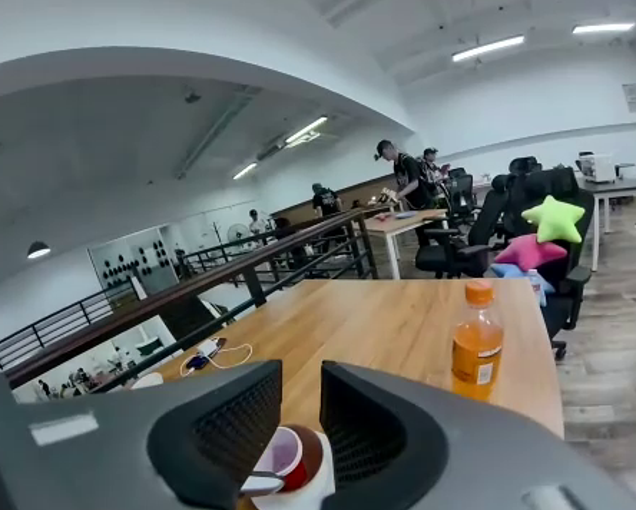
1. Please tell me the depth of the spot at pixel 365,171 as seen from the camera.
About 582.6 centimeters.
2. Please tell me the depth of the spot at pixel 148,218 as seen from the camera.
About 513.0 centimeters.
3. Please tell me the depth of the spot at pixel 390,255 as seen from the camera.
About 209.3 centimeters.
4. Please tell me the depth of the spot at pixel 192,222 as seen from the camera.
About 587.1 centimeters.
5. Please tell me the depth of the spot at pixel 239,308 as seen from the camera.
About 103.8 centimeters.
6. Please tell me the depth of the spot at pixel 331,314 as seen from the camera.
About 74.6 centimeters.
